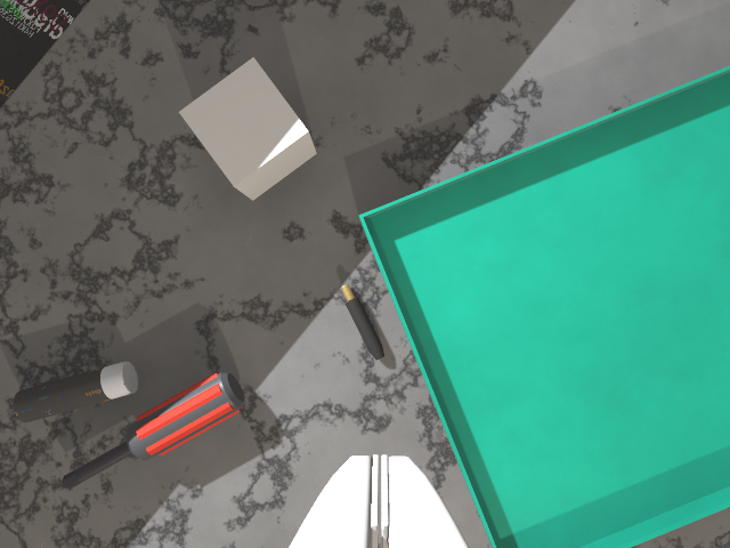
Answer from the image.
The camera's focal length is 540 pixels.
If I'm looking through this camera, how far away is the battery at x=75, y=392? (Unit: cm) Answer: 33.3 cm.
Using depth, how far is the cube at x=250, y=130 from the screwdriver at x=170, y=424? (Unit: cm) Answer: 18.1 cm.
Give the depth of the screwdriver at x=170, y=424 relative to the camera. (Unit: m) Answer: 0.327 m.
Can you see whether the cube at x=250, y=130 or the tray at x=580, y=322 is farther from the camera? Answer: The tray.
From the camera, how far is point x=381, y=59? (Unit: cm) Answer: 35.8 cm.
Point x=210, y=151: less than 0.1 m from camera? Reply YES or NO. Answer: NO.
